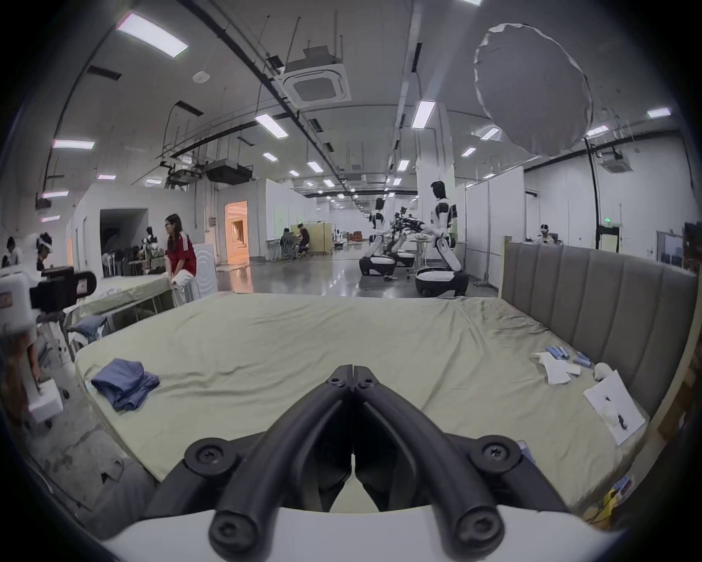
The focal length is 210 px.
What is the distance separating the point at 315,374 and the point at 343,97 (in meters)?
4.000

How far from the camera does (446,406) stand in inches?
14.23

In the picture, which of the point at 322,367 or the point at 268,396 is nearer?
the point at 268,396

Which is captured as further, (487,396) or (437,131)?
(437,131)

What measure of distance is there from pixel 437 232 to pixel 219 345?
8.088 feet

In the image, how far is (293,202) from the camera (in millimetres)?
8344

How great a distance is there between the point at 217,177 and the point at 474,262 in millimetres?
7979

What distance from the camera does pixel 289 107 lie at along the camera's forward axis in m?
3.331

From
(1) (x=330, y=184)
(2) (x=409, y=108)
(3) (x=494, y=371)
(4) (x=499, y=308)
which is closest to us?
(3) (x=494, y=371)

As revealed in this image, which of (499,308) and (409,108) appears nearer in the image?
(499,308)

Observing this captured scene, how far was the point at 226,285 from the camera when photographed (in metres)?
3.938

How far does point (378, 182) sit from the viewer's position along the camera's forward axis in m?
8.101

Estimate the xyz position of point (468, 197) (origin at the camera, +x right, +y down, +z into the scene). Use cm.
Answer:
(239.5, -170.9, 359.6)

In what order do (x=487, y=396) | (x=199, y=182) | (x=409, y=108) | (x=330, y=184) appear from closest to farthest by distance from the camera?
(x=487, y=396), (x=409, y=108), (x=199, y=182), (x=330, y=184)

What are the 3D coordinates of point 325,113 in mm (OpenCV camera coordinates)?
(-868, -5759, 5638)

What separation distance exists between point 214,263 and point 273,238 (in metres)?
5.017

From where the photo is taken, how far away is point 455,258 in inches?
99.52

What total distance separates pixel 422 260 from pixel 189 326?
4755 mm

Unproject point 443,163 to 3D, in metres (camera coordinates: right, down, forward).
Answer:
(2.826, -3.595, 5.275)

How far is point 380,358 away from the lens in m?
0.575

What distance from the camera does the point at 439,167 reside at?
17.561 ft

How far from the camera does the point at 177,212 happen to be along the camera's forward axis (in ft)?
18.080

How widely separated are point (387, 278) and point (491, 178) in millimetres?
2551
